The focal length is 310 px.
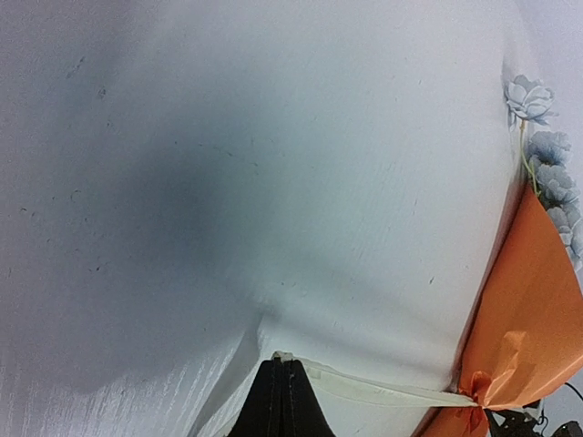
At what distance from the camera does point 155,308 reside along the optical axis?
0.09 metres

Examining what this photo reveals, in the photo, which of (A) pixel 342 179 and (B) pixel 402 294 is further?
(B) pixel 402 294

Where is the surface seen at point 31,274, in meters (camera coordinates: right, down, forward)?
(-0.073, 0.018, 0.068)

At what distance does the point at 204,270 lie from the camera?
0.10m

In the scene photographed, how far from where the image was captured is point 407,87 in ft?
0.47

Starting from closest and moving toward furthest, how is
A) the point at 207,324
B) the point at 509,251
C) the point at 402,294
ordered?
the point at 207,324, the point at 402,294, the point at 509,251

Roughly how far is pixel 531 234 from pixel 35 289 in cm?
35.2

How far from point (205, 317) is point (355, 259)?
0.07 m

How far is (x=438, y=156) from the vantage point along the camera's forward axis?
6.54 inches

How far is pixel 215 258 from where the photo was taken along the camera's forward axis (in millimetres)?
100

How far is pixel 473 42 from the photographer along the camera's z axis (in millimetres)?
183

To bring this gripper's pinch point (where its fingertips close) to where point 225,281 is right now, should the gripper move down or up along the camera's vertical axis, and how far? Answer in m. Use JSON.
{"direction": "up", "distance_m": 0.028}

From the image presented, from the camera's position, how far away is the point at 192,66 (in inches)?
3.35

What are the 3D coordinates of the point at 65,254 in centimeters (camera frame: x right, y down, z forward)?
(-6.3, 1.2, 7.3)

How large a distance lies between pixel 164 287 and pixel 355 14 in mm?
134

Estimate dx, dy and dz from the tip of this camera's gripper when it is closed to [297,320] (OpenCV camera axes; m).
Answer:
(0.005, -0.006, 0.031)

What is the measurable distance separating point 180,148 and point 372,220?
3.60 inches

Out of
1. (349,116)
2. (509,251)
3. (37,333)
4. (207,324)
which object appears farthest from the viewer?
(509,251)

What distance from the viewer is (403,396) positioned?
204mm

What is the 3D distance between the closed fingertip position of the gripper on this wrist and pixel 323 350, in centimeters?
5.0

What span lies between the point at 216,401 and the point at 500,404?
0.27m

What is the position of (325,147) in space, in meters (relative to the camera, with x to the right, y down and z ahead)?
(0.016, -0.025, 0.118)

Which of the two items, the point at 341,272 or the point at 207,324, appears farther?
the point at 341,272

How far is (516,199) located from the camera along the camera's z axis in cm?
29.0

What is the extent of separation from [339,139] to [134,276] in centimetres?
9.1

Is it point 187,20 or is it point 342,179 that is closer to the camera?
point 187,20

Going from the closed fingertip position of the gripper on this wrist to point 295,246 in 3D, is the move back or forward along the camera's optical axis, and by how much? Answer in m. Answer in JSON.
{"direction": "forward", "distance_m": 0.024}
